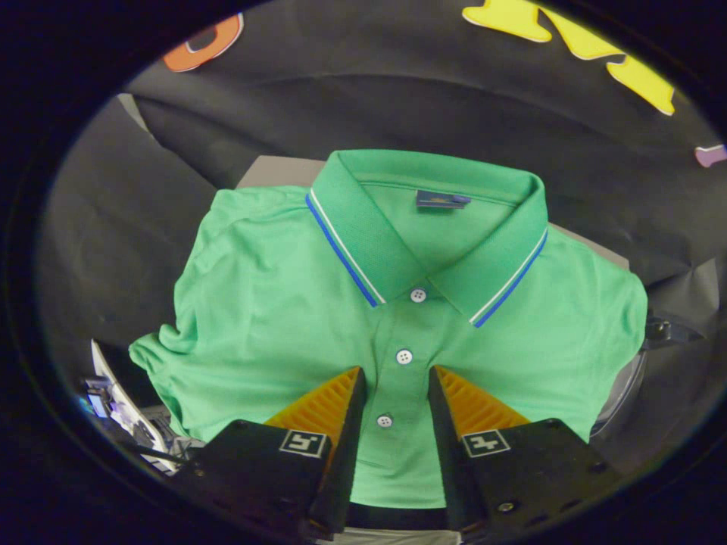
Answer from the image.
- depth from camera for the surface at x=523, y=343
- 4.9 inches.
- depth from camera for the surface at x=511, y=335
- 5.0 inches.
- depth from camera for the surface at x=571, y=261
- 5.0 inches.
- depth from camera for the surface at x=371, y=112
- 16.6 inches.
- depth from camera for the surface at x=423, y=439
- 4.5 inches.
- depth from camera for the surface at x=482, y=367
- 4.9 inches.
